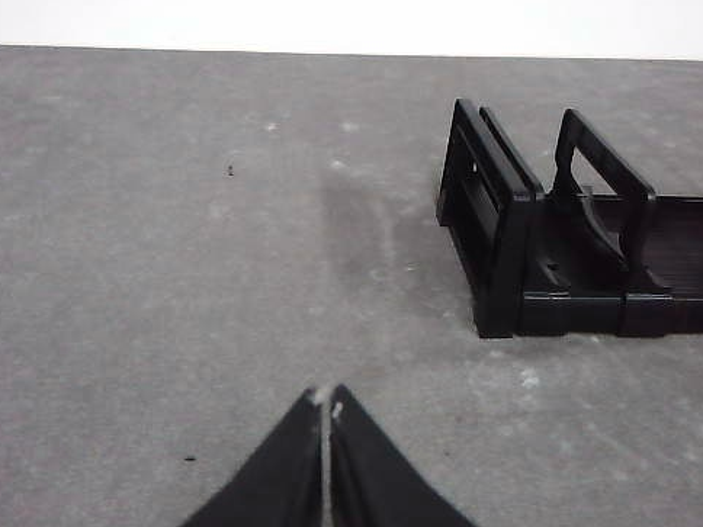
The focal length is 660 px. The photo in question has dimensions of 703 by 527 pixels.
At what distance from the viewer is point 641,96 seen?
0.638 metres

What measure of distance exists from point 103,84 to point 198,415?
1.366 feet

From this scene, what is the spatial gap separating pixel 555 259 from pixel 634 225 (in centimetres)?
6.1

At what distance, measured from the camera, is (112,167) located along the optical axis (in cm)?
45.2

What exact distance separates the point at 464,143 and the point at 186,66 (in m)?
0.376

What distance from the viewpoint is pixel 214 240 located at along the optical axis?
0.383m

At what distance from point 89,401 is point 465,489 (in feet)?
0.510

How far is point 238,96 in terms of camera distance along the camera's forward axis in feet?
1.907

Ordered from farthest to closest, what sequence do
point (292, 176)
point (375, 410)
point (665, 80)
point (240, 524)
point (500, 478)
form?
1. point (665, 80)
2. point (292, 176)
3. point (375, 410)
4. point (500, 478)
5. point (240, 524)

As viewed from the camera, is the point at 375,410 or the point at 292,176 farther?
the point at 292,176

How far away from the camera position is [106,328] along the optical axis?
12.24 inches

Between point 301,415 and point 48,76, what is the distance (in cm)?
58.8

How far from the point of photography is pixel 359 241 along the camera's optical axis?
39.2 cm

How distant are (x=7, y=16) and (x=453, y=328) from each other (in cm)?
58.6

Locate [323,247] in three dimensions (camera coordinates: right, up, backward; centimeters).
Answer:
(-1.7, 0.9, -38.3)

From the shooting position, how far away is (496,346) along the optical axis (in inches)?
12.64

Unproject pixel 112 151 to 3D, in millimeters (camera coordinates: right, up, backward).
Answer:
(-173, 81, -472)

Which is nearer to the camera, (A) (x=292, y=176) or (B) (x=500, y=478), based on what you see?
(B) (x=500, y=478)

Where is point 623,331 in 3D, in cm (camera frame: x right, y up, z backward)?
(13.4, -3.3, -33.2)

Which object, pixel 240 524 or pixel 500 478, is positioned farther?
pixel 500 478

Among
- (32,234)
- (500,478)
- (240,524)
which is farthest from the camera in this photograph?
(32,234)

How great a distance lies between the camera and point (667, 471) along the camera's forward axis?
0.873 ft

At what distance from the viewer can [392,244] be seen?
0.391 m
